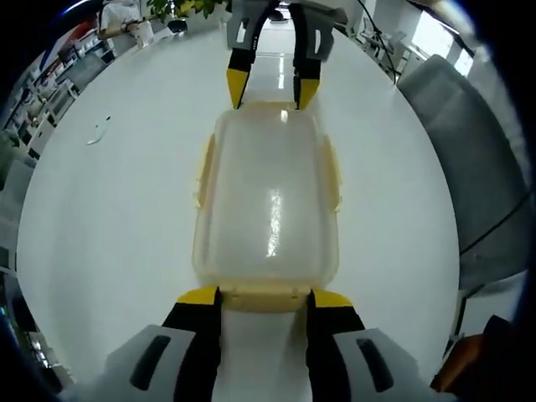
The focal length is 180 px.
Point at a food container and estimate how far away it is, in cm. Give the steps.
Position in the image: (269, 198)
Endpoints: (197, 204), (337, 209)
Size in pixels = √((337 - 197)² + (209 - 204)²) = 140 px
Real size ≈ 11.7 cm
Distance from the camera = focal length × real size / size in pixels = 180 × 11.7 / 140 = 15.0 cm
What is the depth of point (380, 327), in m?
0.110
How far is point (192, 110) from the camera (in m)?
0.193
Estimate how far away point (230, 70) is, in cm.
13.0
